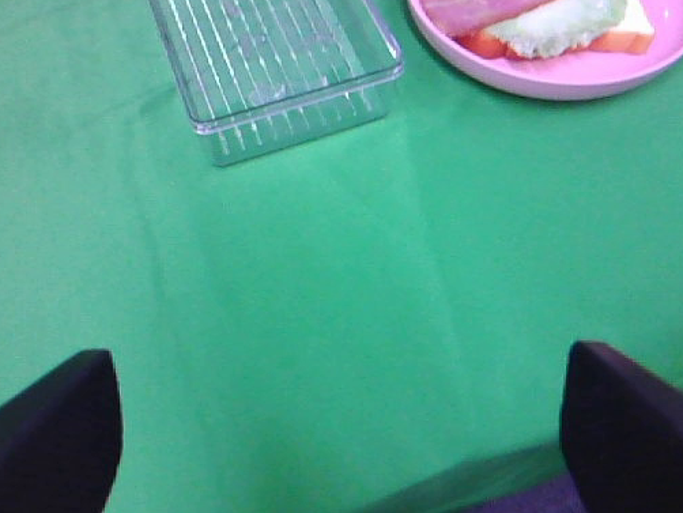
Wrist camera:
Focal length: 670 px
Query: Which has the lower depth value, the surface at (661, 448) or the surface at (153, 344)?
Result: The surface at (661, 448).
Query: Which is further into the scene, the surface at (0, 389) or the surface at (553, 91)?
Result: The surface at (553, 91).
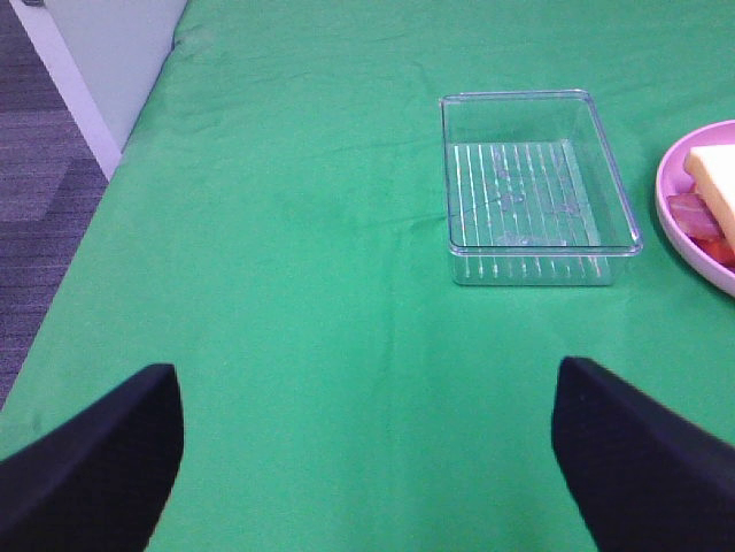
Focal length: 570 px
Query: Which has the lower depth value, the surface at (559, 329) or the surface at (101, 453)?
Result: The surface at (101, 453).
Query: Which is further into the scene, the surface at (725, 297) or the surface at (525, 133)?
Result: The surface at (525, 133).
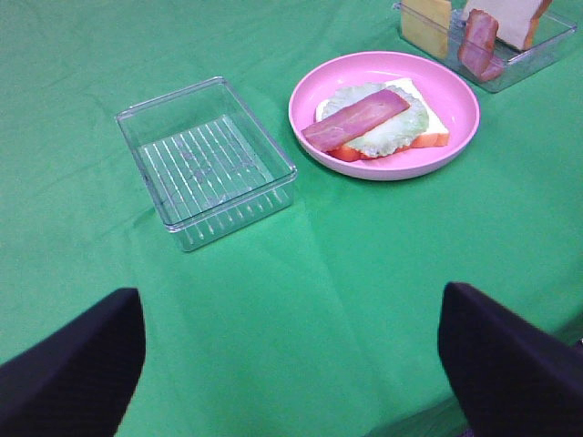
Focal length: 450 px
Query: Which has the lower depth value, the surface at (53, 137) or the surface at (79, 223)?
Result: The surface at (79, 223).
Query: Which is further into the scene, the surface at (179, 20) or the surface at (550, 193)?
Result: The surface at (179, 20).
